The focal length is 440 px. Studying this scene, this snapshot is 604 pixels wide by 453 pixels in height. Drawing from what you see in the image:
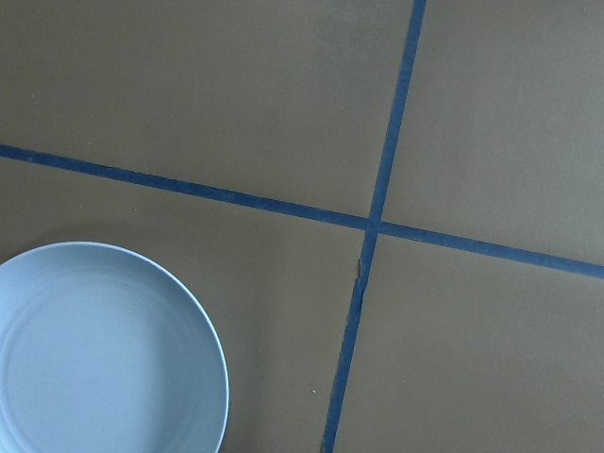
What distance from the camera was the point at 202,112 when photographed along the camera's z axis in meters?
0.36

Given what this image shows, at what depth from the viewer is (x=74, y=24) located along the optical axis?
1.204 ft

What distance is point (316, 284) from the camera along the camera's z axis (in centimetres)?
36.1

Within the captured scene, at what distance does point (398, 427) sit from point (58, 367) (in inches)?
11.21

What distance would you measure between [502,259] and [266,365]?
0.21m

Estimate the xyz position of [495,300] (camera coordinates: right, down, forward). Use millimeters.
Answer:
(158, 62, 359)

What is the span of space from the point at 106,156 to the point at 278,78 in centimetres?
15.8

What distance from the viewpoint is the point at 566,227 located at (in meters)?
0.36

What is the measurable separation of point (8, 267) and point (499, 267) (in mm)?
390

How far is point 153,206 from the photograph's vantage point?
364mm

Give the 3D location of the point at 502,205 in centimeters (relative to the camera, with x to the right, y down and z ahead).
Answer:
(16.4, -1.6, 35.9)

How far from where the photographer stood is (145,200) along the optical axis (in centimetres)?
36.5

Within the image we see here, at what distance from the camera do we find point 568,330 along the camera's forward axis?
357 mm

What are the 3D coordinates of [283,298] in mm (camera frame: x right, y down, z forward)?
(-16, 61, 361)

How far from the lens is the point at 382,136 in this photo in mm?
361

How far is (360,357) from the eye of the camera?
1.180 feet

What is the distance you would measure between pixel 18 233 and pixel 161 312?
141 millimetres

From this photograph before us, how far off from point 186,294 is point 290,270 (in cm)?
8.5
